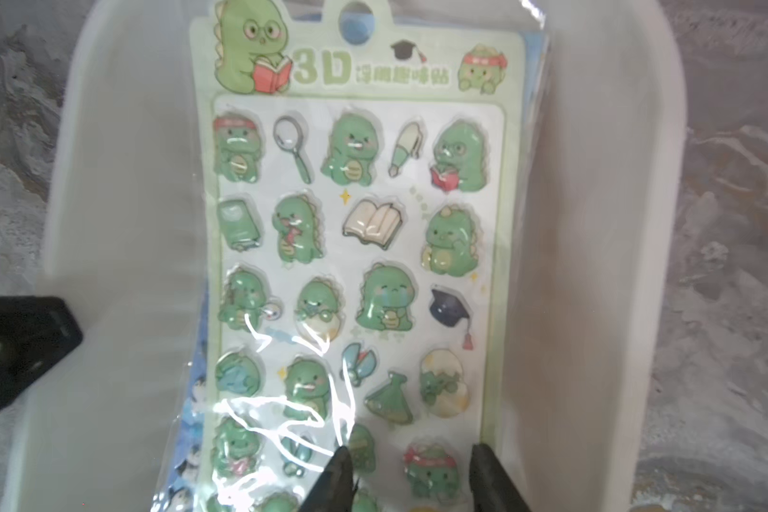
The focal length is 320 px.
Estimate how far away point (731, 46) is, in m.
0.13
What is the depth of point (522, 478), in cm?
11.4
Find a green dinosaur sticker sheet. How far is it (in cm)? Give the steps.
Position in the image: (362, 144)
Edge pixels: (209, 281), (507, 295)
Size in pixels = sqrt((507 - 209)^2 + (295 - 281)^2) = 298 px
Actual size ≈ 9.0 cm
Depth = focal length * actual size / size in pixels = 320 * 9.0 / 298 = 9.7 cm
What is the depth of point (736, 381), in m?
0.12
